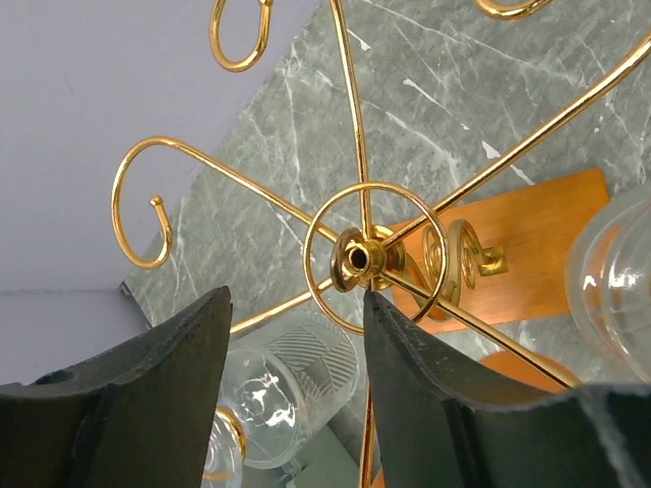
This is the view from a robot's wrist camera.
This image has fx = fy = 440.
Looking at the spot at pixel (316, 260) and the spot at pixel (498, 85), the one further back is the spot at pixel (316, 260).
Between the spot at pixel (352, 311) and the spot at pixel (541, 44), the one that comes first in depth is the spot at pixel (541, 44).
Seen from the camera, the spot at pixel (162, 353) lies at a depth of 8.8 centimetres.
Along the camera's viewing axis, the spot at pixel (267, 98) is 57.5 centimetres out.
